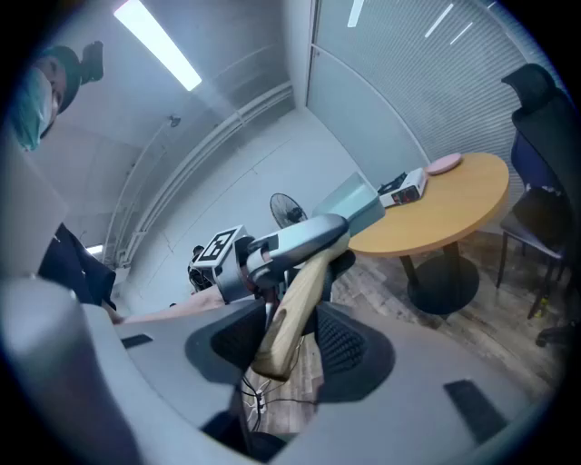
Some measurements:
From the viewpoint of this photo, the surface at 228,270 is 0.4 ft away.
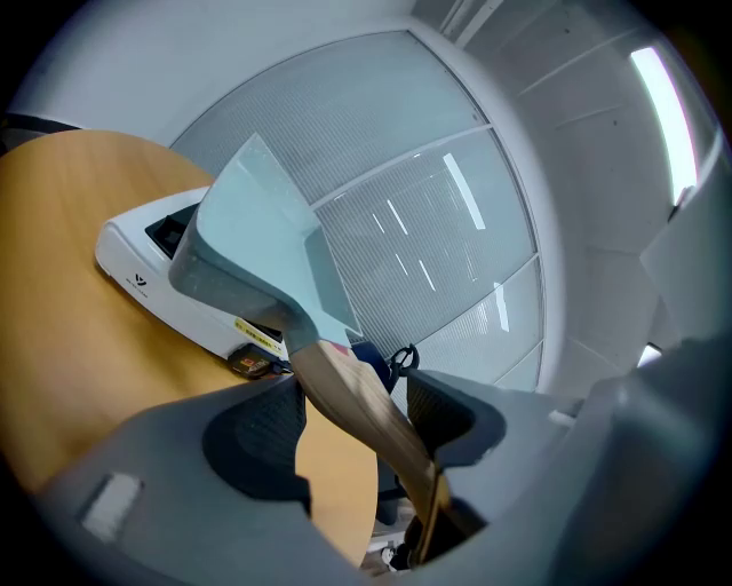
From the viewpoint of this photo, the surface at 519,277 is 3.8 ft away.
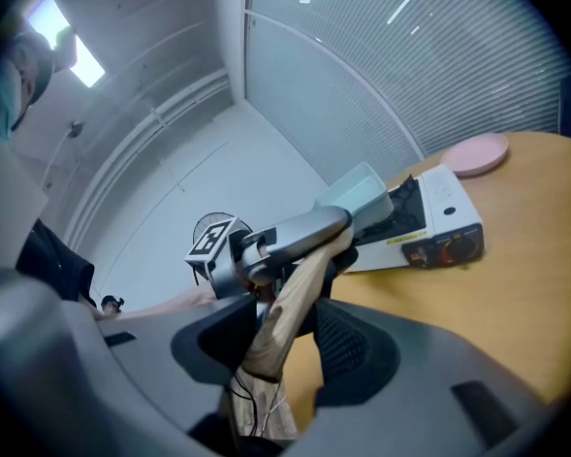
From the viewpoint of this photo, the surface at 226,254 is 0.4 ft away.
